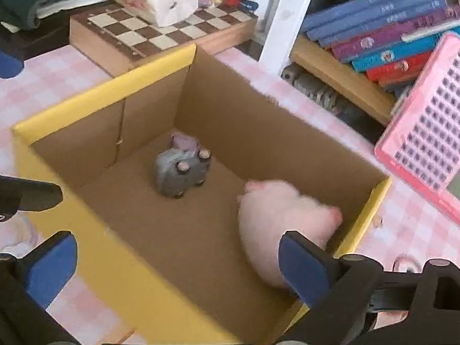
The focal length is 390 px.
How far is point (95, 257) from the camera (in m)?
0.267
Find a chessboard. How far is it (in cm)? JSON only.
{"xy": [120, 41], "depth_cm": 50.9}
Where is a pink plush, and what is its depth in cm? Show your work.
Location: (272, 207)
Opposite edges: (257, 273), (299, 192)
Apparent span = √((299 − 257)² + (273 − 192)²) = 91 px
Real span ≈ 8.3 cm
Distance = focal length × real span / apparent span = 390 × 8.3 / 91 = 35.6 cm
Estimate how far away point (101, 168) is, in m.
0.402
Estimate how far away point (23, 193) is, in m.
0.162
